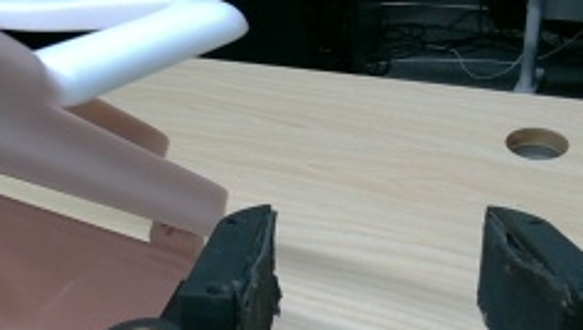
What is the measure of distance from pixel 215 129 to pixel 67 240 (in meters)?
0.282

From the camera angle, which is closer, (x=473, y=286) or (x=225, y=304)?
(x=225, y=304)

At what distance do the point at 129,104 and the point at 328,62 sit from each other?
1421 mm

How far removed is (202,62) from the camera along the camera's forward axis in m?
0.675

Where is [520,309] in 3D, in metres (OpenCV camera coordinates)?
(0.036, 0.023, 0.080)

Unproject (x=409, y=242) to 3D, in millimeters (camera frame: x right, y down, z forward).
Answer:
(81, 53, 358)

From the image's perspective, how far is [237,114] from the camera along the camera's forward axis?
548 millimetres

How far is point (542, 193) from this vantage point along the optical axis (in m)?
0.378

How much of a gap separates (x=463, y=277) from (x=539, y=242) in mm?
258

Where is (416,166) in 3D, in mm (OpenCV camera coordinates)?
(102, 1, 430)

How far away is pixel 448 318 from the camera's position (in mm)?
300

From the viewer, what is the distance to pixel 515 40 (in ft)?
6.750

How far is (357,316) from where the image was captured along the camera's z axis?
0.313 meters

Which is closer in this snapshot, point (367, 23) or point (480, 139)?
point (480, 139)

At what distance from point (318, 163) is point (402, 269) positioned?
14.2cm

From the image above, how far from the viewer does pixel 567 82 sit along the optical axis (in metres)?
1.755

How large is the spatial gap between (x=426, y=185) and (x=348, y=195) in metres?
0.061

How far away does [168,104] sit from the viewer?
0.591 meters

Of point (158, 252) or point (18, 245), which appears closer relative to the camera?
point (158, 252)

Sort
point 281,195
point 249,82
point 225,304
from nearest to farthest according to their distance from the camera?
point 225,304
point 281,195
point 249,82

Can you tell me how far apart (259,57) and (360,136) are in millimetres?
1386

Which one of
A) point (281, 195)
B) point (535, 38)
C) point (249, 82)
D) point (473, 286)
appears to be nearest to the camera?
point (473, 286)

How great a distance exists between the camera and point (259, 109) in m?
0.551
